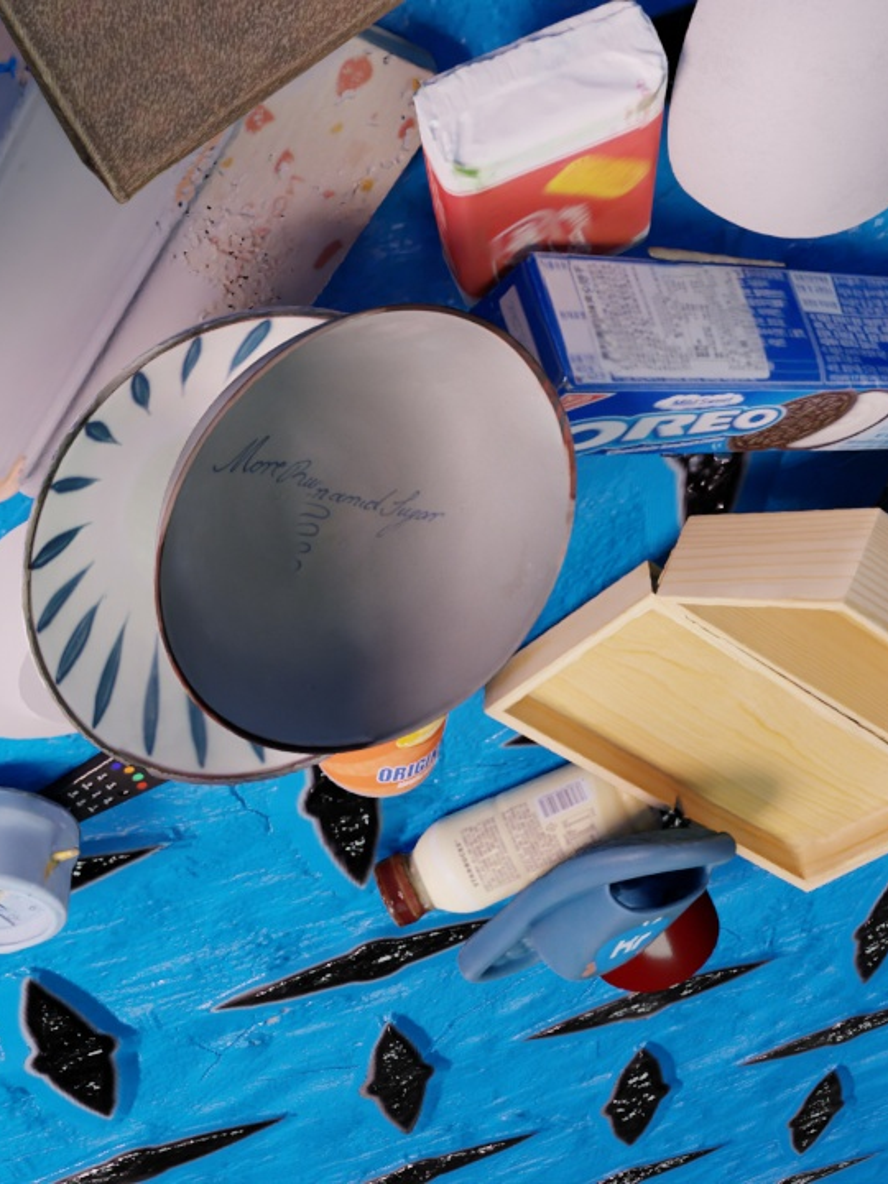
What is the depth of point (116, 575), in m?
0.515
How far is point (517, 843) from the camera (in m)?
0.829
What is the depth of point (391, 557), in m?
0.463
